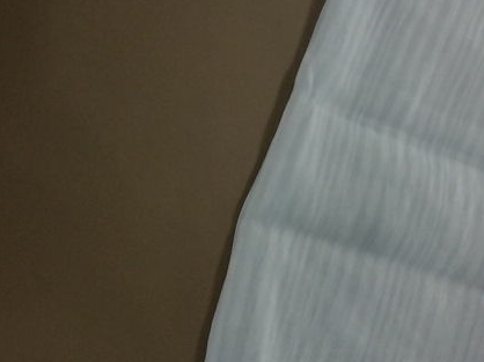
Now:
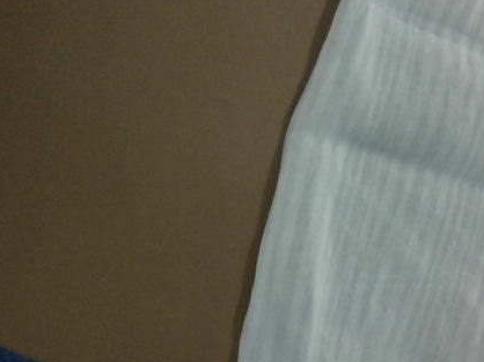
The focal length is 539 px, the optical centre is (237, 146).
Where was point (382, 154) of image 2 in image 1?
[325, 241]
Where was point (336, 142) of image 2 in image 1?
[282, 231]
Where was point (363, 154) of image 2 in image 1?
[307, 241]
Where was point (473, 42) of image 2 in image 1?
[409, 137]
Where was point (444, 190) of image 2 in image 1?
[381, 273]
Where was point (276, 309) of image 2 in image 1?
out of view
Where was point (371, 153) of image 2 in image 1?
[314, 240]
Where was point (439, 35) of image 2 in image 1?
[378, 131]
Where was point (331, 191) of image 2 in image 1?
[278, 275]
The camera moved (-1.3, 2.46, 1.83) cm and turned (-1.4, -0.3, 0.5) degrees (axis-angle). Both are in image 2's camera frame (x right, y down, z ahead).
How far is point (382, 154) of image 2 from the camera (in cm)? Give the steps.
Match in image 1: (325, 241)
Lens distortion: small
With the camera's turn undone = (325, 241) rotated by (1.4, 0.3, -0.5) degrees = (328, 227)
Shift in y = 227 - 154 = 73 px
Pixels from centre = 227 - 146 = 81 px
Depth = (focal length * move down - pixels from centre * move ahead) / shift = (539 * 2.46 - 81 * 1.83) / 73 = (1325.94 - 148.23) / 73 = 1177.71 / 73 = 16.1 cm
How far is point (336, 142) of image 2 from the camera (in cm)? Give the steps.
Match in image 1: (282, 231)
Lens distortion: small
With the camera's turn undone = (282, 231) rotated by (1.4, 0.3, -0.5) degrees = (285, 217)
Shift in y = 217 - 142 = 75 px
Pixels from centre = 217 - 146 = 71 px
Depth = (focal length * move down - pixels from centre * move ahead) / shift = (539 * 2.46 - 71 * 1.83) / 75 = (1325.94 - 129.93) / 75 = 1196.01 / 75 = 15.9 cm
